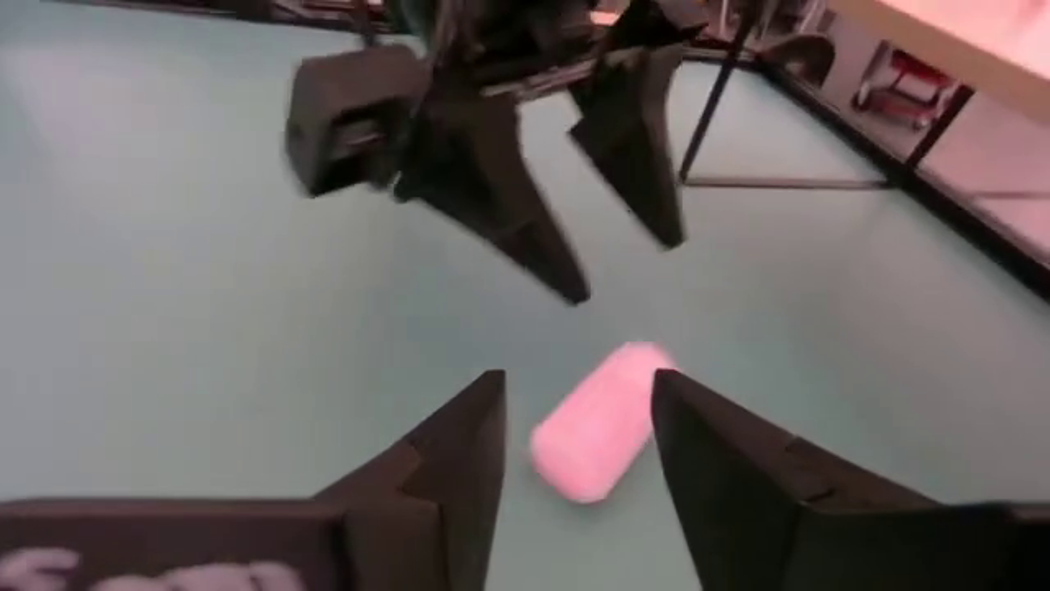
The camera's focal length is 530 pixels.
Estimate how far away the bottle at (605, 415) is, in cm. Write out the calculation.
Physical size ~ 3.2 cm
Opposite edges: (576, 387), (641, 450)
Size in pixels = sqrt((641 - 576)**2 + (450 - 387)**2) = 91 px
Depth = focal length * physical size / size in pixels = 530 * 3.2 / 91 = 18.6 cm
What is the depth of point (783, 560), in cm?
6.1
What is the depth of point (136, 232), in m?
0.26
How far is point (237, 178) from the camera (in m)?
0.30
